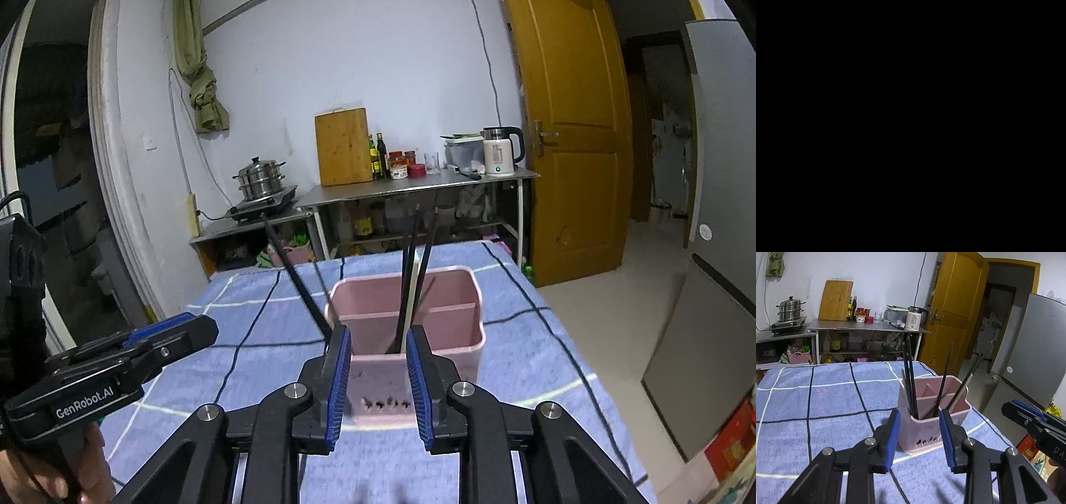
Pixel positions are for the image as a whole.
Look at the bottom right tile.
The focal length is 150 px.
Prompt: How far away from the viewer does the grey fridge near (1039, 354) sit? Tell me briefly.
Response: From where the picture was taken, the grey fridge near (1039, 354) is about 745 mm away.

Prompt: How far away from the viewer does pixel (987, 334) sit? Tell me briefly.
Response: From where the picture was taken, pixel (987, 334) is about 3396 mm away.

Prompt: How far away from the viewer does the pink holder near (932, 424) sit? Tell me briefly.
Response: From where the picture was taken, the pink holder near (932, 424) is about 261 mm away.

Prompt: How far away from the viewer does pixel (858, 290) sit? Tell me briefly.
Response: From where the picture was taken, pixel (858, 290) is about 1307 mm away.

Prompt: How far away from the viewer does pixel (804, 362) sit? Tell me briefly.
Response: From where the picture was taken, pixel (804, 362) is about 1000 mm away.

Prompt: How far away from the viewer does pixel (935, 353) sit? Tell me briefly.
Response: From where the picture was taken, pixel (935, 353) is about 1785 mm away.

